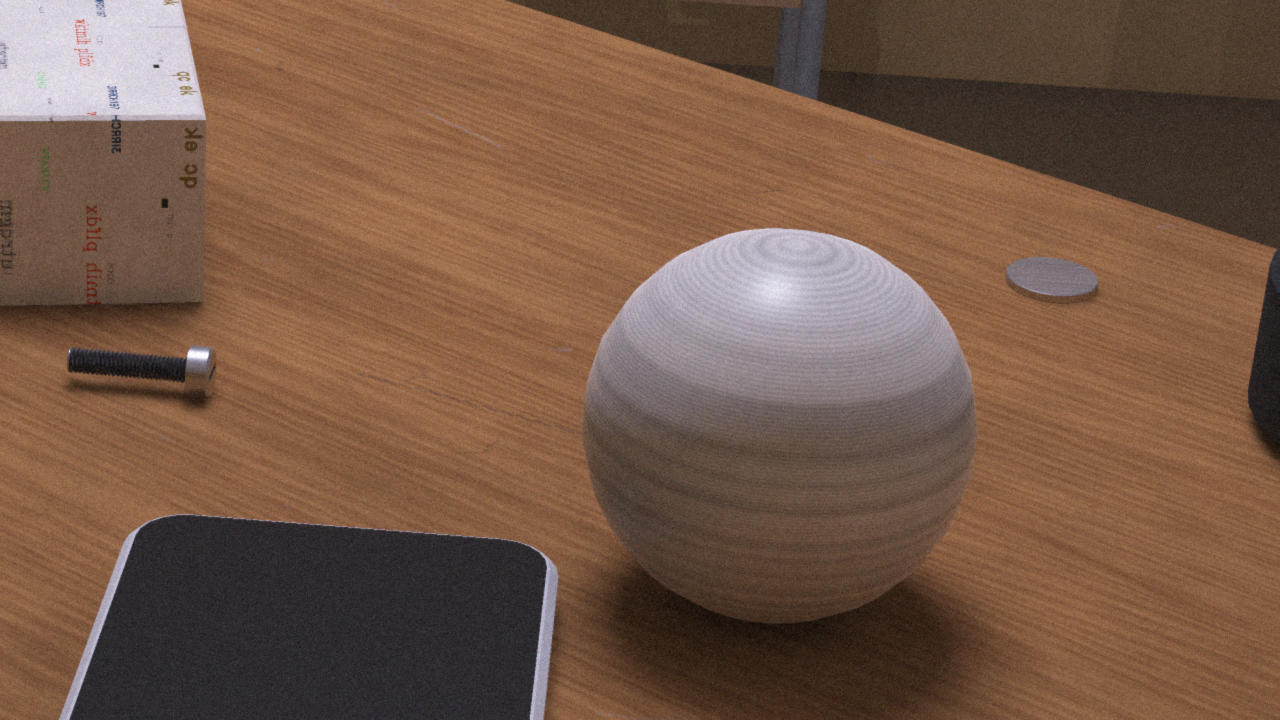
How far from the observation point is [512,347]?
616mm

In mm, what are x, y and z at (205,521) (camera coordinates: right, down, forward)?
(-73, 27, 528)

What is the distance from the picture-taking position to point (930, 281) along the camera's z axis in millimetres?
660

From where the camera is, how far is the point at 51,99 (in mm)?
607

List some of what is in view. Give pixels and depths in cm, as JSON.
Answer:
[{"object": "coin", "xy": [1051, 280], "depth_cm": 66.0}, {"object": "bolt", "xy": [150, 367], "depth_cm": 58.4}]

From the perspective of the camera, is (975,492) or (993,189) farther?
(993,189)

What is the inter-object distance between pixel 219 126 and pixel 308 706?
10.08 inches

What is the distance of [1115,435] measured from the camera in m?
0.60

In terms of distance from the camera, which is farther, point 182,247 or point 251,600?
point 182,247

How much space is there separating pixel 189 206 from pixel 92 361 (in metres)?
0.04

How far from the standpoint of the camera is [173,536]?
20.57 inches

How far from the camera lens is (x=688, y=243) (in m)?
0.67

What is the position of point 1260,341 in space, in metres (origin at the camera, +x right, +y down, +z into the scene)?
(0.119, -0.004, 0.602)

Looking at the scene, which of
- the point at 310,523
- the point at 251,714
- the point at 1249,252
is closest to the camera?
the point at 251,714

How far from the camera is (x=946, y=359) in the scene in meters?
0.51

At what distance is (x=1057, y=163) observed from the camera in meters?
2.74

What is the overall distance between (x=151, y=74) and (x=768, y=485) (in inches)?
7.58

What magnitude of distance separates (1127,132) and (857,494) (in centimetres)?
237.6
